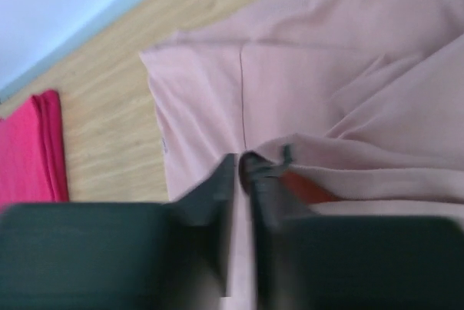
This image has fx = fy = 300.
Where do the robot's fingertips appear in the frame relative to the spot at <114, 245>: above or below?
Above.
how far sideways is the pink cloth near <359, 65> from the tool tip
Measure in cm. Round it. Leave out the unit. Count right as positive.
7
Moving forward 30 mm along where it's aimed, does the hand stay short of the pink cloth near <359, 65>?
Yes.
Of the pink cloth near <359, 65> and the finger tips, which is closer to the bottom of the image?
The finger tips.
